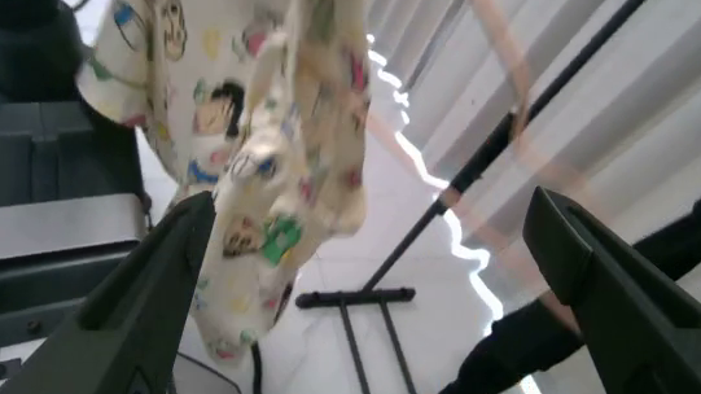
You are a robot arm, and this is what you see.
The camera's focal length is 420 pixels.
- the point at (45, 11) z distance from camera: 13.8 inches
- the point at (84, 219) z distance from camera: 13.2 inches
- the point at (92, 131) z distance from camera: 15.6 inches
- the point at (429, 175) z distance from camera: 71.1 inches
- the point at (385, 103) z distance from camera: 80.3 inches
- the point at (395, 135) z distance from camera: 75.0 inches
